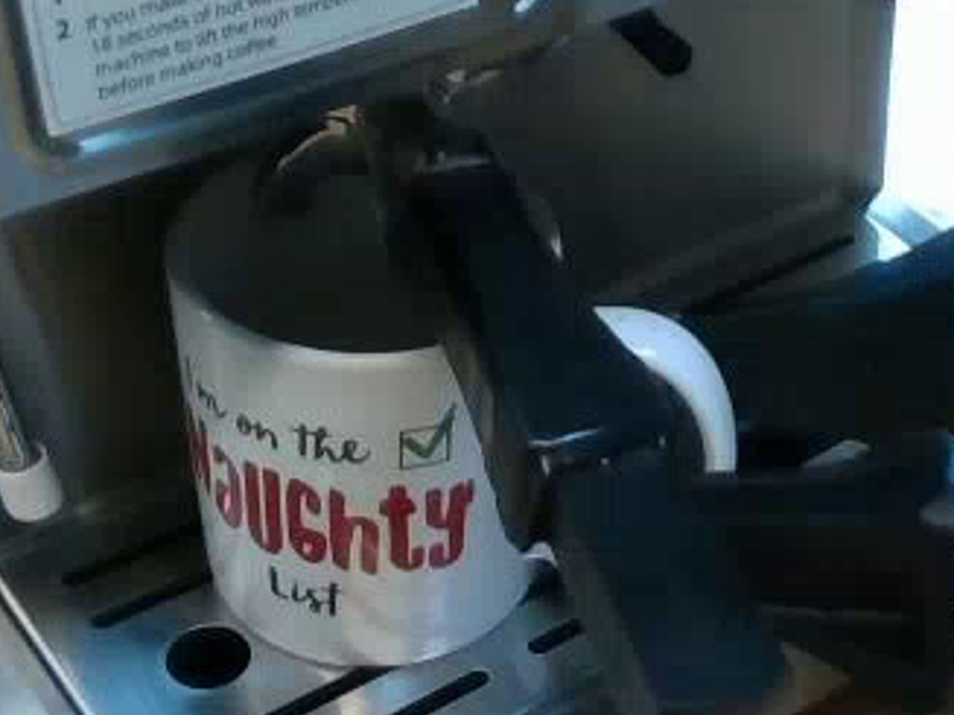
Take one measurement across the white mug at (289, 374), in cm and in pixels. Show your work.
True size ≈ 11.3 cm
Edges: (210, 184), (410, 660)
Size in the image = √((410 − 210)² + (660 − 184)²) = 516 px
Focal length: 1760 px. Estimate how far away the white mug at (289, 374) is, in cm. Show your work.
Distance from the camera = focal length × true size / size in the image = 1760 × 11.3 / 516 = 38.5 cm
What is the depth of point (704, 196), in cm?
50.9
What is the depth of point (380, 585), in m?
0.381
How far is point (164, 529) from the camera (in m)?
0.428
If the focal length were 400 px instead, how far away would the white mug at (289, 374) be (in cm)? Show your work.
Distance from the camera = focal length × true size / size in the image = 400 × 11.3 / 516 = 8.8 cm
